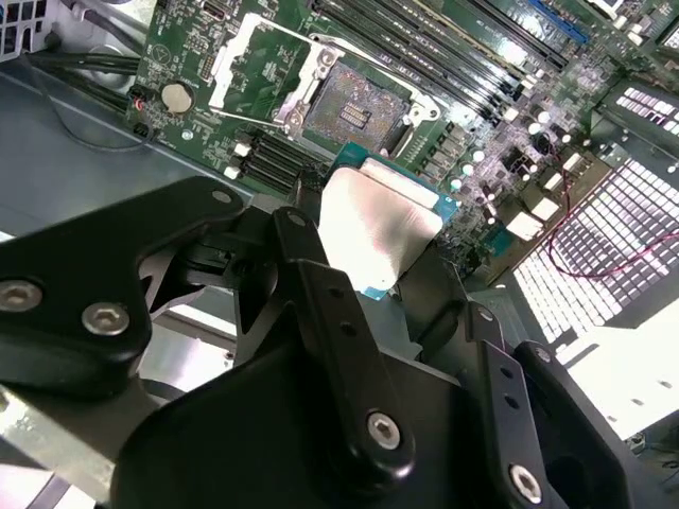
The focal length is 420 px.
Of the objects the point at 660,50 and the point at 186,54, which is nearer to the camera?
the point at 660,50

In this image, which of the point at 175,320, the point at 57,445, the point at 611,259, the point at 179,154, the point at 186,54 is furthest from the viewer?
the point at 179,154

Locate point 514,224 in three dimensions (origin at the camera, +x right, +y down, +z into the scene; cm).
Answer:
(13.1, -2.1, 31.3)

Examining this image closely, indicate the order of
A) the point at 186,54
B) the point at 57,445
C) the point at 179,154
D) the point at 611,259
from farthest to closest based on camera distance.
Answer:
the point at 179,154 > the point at 186,54 > the point at 611,259 > the point at 57,445

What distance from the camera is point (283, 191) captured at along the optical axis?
0.331 meters

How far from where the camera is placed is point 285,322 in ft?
0.293

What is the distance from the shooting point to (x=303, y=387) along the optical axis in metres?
0.071

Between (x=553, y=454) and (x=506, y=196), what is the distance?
0.879 feet

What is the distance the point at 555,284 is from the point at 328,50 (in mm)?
216

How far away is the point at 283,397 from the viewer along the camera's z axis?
2.68 inches

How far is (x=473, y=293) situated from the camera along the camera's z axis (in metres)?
0.327

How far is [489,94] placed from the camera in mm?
285

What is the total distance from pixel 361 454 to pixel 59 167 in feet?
0.867

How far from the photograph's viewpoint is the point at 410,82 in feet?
0.924

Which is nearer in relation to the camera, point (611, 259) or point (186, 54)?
point (611, 259)

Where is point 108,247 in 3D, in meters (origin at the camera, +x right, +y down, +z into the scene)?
(-0.040, -0.001, 0.073)

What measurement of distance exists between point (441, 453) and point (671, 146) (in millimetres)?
257

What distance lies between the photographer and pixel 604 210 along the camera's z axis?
27.5 centimetres

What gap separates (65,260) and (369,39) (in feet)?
0.825

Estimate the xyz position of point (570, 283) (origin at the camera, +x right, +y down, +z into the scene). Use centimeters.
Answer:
(15.2, 2.0, 27.3)

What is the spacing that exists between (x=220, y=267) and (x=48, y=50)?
0.288m

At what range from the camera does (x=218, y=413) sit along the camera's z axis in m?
0.060

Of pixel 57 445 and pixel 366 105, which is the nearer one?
pixel 57 445
